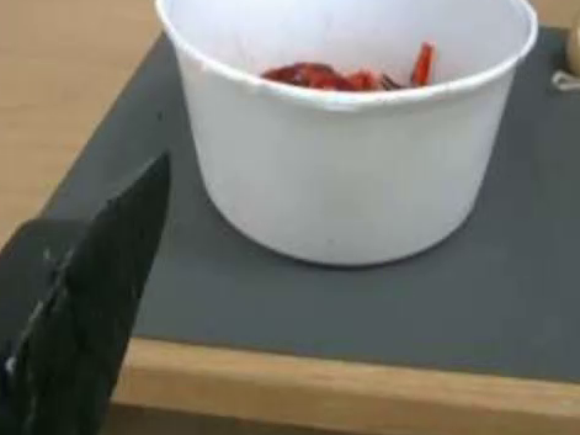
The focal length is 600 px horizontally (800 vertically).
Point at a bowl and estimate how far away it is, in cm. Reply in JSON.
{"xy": [340, 115], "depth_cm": 28.1}
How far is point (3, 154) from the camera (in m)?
0.406
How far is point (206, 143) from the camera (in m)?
0.340
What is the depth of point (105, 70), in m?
0.500
